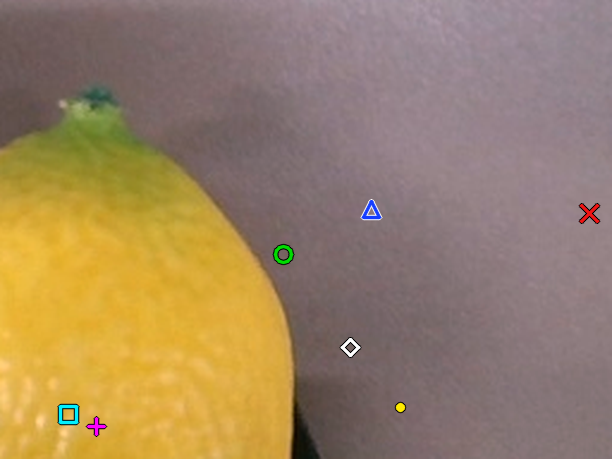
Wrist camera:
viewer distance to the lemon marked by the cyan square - 3.9 inches
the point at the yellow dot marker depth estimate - 7.0 inches
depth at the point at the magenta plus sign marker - 3.9 inches
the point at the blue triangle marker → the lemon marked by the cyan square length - 3.2 inches
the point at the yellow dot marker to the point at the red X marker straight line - 1.9 inches
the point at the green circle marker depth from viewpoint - 6.6 inches
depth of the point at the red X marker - 6.8 inches
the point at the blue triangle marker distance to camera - 6.6 inches
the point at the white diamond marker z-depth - 6.8 inches
